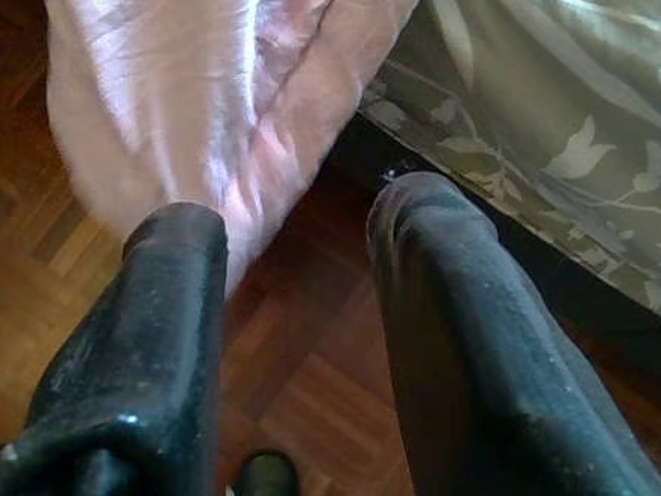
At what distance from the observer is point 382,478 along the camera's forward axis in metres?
0.684

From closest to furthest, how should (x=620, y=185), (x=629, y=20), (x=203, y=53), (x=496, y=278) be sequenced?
(x=496, y=278) → (x=203, y=53) → (x=629, y=20) → (x=620, y=185)

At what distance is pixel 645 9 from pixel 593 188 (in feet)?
0.409

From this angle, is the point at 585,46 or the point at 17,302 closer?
the point at 585,46

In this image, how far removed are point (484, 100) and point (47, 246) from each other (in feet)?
1.753

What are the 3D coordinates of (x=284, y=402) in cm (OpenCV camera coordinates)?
(-5.5, 18.0, 69.3)

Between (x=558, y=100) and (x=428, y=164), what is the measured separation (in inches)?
6.03

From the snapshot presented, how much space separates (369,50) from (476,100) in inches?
5.29

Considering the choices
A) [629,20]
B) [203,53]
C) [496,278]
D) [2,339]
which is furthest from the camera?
[2,339]

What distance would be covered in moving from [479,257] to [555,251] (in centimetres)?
50.6

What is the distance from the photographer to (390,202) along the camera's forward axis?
3.61 inches

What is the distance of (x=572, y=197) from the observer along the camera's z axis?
448 mm

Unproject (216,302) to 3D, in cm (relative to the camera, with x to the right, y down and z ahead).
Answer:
(-1.4, 0.7, 7.2)

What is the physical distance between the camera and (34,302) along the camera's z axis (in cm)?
68.5

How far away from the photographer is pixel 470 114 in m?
0.435

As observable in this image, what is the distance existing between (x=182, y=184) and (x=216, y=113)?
0.038 m

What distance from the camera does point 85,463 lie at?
0.213 ft

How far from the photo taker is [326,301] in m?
0.719

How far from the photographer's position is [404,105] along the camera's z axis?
47.3 centimetres

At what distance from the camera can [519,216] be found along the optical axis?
505 mm

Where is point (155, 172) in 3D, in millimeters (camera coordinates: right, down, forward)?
(-87, -37, 296)

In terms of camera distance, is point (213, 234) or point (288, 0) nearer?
point (213, 234)

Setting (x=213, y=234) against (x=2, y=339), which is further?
(x=2, y=339)
